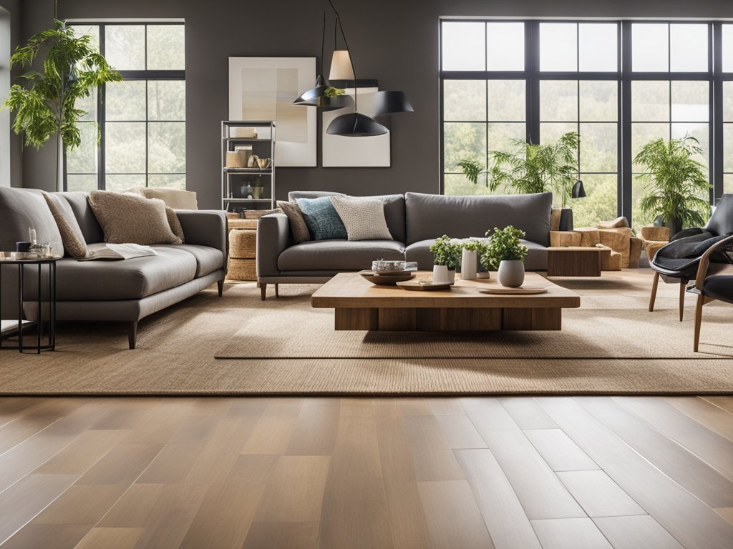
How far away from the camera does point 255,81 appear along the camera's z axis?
8019 mm

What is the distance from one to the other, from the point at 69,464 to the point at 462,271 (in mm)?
2532

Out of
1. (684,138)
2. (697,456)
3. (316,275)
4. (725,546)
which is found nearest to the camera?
(725,546)

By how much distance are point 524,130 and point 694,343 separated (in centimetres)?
560

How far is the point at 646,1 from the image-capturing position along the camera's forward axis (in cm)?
791

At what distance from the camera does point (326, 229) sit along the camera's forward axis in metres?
5.72

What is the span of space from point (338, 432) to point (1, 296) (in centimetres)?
221

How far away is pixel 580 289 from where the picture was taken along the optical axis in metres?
6.00

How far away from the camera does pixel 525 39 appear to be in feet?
26.9

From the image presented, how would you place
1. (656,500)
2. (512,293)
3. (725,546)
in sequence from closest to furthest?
(725,546) → (656,500) → (512,293)

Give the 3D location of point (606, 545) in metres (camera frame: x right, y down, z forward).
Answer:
(0.47, 0.53, 1.28)

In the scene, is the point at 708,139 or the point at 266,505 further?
the point at 708,139

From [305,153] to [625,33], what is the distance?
13.8ft

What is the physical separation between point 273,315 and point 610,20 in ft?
20.2

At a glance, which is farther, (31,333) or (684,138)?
(684,138)

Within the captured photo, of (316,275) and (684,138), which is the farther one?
(684,138)

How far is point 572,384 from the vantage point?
254cm

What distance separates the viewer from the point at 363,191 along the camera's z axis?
8.07 metres

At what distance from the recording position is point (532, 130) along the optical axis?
326 inches

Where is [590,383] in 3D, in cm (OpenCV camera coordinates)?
(87, 42, 256)

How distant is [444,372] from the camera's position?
2.77 metres

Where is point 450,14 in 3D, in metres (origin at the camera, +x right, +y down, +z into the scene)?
(1.00, -3.08, 7.94)

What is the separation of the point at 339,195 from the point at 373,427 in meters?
4.27
